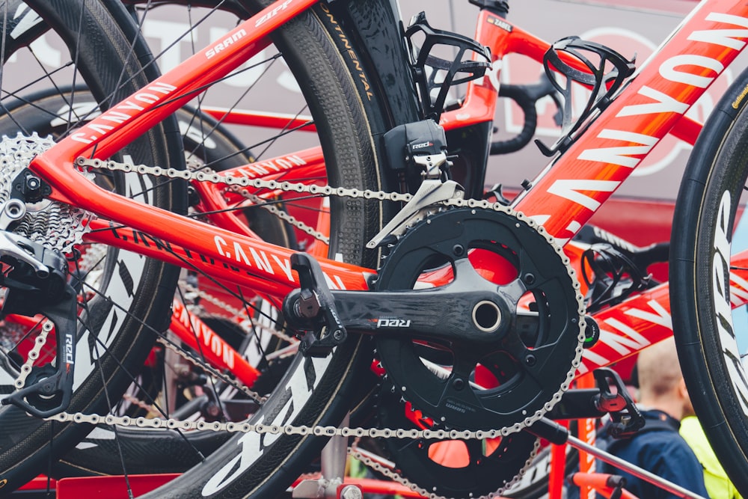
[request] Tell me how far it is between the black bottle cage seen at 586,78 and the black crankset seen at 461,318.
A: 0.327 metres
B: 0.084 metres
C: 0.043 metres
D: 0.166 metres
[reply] A: 0.327 metres
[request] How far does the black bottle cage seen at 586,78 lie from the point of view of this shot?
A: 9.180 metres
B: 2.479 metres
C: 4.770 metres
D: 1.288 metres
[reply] D: 1.288 metres
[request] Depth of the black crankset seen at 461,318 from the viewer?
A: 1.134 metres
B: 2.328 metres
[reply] A: 1.134 metres
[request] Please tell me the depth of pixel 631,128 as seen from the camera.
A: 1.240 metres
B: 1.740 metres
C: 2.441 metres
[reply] A: 1.240 metres
